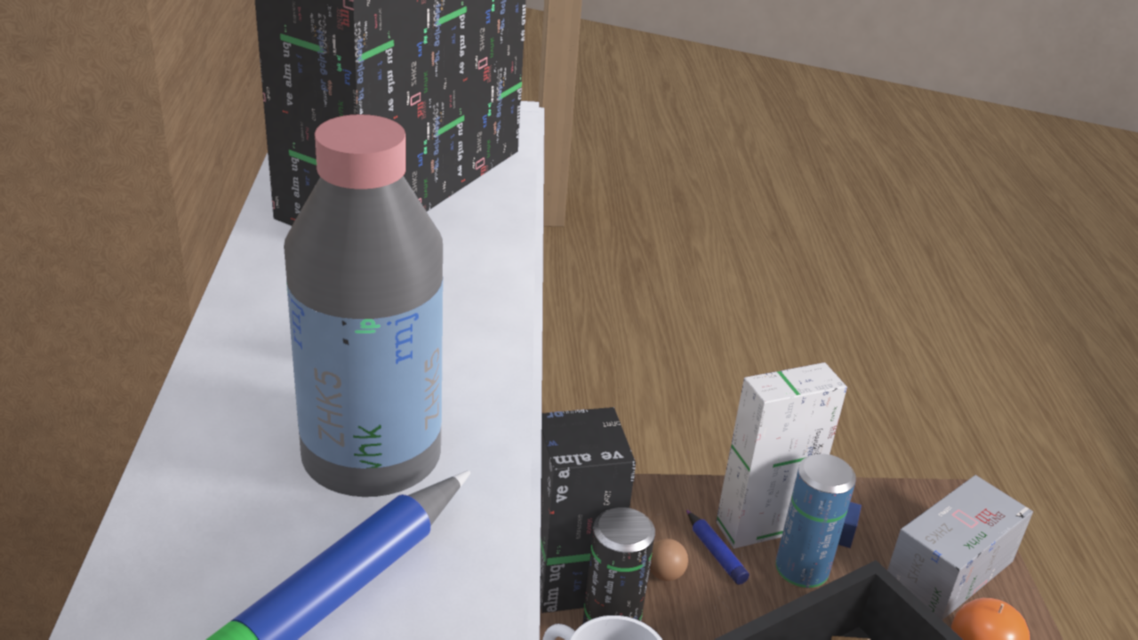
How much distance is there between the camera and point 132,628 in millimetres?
387

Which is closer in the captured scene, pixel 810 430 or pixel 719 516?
pixel 810 430

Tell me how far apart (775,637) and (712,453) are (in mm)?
1445

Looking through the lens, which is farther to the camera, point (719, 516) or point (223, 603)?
point (719, 516)

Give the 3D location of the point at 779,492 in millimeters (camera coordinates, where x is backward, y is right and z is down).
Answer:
(-1139, 208, 171)

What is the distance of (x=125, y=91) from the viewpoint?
137.5 centimetres

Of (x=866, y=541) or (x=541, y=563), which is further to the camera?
(x=866, y=541)

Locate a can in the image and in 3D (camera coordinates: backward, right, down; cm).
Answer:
[619, 564], at (-98.1, 4.3, 20.8)

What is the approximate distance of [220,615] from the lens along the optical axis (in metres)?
0.394

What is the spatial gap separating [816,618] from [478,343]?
0.614 m

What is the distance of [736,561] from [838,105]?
3153 mm

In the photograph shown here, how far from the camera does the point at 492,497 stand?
1.480 feet

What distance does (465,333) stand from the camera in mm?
540

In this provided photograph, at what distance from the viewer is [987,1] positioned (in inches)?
156.31

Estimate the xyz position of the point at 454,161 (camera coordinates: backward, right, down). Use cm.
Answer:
(-63.8, -6.3, -8.8)

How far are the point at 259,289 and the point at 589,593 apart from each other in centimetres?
55.7

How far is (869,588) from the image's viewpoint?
3.464 ft

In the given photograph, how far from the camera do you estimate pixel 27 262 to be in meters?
1.501
